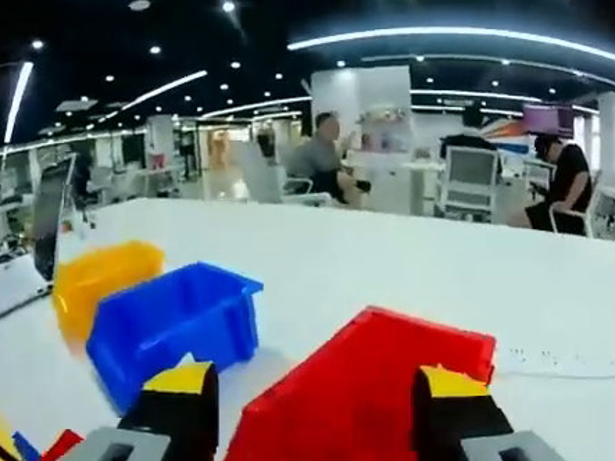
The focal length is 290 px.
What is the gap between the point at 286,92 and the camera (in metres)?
4.599

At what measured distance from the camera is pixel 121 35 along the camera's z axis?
2457 mm

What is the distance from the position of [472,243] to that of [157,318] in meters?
0.615

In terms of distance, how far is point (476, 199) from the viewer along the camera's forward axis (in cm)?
212.6

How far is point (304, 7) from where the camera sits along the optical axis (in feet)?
8.428

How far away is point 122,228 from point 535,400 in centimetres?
106.1

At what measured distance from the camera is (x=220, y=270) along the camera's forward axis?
0.318m

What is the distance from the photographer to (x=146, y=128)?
14.895 ft

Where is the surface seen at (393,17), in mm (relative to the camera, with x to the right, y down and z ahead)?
(988, -2498, 2654)

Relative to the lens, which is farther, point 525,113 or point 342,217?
point 525,113

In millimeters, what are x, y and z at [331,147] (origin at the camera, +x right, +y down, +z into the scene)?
(220, -779, 2684)

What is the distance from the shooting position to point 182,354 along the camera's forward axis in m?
0.212

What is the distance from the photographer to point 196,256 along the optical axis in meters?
0.579

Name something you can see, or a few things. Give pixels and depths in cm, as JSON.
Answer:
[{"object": "red bin", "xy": [364, 431], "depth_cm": 16.9}, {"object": "blue bin", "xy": [174, 331], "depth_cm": 20.5}, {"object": "yellow bin", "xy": [104, 282], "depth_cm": 29.7}, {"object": "white table", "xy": [419, 278], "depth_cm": 44.3}]

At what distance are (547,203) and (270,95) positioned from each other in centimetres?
437.2

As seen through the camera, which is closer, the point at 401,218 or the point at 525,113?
the point at 401,218

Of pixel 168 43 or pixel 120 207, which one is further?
pixel 168 43

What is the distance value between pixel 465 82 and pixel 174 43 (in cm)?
460.1
